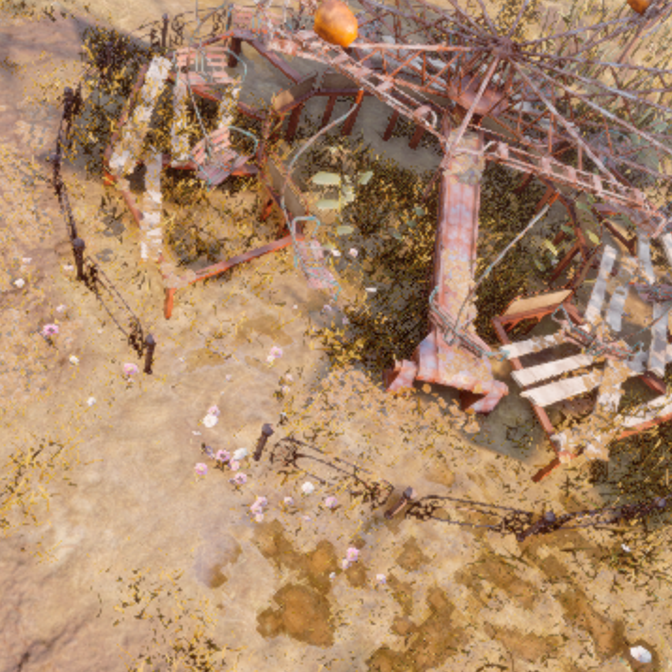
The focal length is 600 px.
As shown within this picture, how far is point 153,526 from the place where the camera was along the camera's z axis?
693 centimetres

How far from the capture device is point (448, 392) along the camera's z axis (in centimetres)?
1005

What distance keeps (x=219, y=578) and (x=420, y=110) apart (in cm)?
571

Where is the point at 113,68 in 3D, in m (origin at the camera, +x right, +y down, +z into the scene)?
(-4.67, -5.46, 12.85)

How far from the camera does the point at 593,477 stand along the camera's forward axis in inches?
378

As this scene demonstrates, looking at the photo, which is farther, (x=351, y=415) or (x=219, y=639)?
(x=351, y=415)

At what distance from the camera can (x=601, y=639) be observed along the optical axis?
8.02 meters

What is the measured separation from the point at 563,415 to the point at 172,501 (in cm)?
651

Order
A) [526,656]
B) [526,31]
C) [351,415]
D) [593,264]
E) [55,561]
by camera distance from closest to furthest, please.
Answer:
[55,561] → [526,656] → [351,415] → [593,264] → [526,31]

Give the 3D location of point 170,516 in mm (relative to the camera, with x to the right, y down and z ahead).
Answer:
(-2061, 2249, 7077)

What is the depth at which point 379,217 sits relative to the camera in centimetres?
1184

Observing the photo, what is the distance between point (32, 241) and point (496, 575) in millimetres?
8430

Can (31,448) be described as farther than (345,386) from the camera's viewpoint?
No

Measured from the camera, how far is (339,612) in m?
6.99

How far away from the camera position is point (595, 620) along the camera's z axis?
817cm

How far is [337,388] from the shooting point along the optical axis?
30.3 ft

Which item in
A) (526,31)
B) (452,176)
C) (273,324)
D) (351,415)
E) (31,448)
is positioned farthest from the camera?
(526,31)

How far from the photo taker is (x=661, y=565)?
896 centimetres

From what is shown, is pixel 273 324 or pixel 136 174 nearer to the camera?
pixel 273 324

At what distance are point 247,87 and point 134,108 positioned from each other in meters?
4.42

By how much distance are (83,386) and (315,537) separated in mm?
3707

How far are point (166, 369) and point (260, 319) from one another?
6.22 feet

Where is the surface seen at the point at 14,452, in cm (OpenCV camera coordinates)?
(-397, 144, 695)
